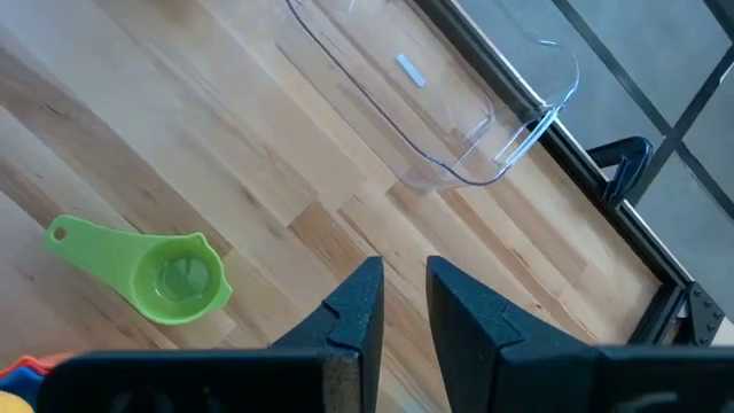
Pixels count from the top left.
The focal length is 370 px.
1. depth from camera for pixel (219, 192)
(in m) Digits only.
0.330
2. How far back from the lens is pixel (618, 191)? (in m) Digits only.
0.435
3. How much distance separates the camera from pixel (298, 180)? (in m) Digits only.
0.352
